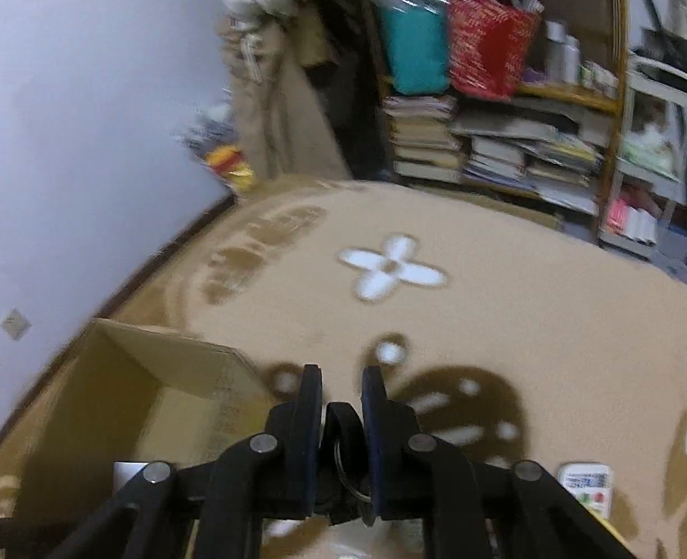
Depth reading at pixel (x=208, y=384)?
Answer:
24.0 cm
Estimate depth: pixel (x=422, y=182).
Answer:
108.3 cm
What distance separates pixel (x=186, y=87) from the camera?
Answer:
96.0 cm
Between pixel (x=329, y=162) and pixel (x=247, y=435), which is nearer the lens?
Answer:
pixel (x=247, y=435)
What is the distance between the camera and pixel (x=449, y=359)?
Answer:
26.2 cm
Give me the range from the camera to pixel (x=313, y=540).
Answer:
18.9 cm
